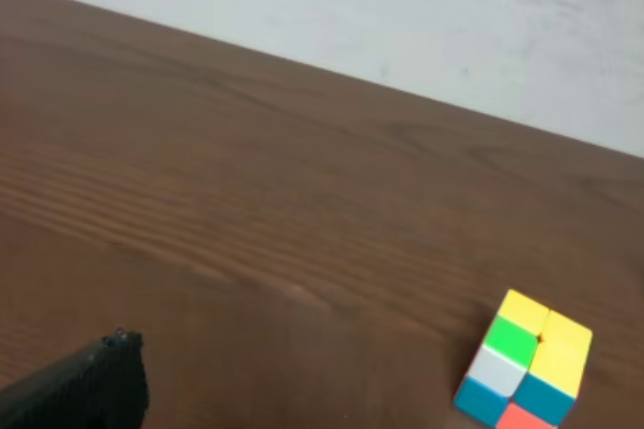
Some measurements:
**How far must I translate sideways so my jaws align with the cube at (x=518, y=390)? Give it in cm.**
For the fingers to line up with the cube at (x=518, y=390), the hand should shift 6.2 centimetres to the right.

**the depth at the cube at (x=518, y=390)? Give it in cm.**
In camera coordinates, the cube at (x=518, y=390) has a depth of 26.0 centimetres.

